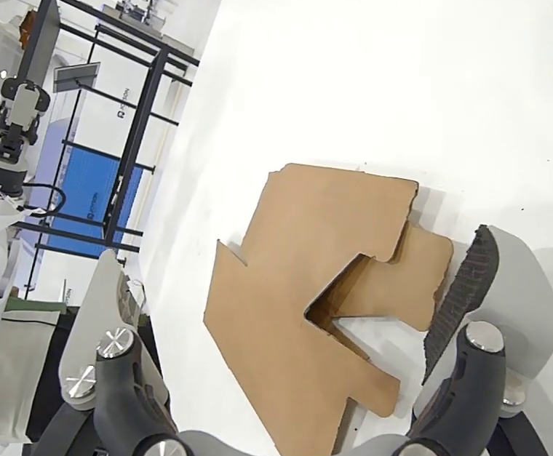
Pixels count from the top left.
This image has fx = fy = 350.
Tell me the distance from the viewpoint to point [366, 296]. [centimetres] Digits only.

16.7

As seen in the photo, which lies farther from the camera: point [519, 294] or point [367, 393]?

point [367, 393]

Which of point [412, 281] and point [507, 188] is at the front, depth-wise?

point [507, 188]

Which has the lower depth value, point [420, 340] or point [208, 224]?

point [420, 340]

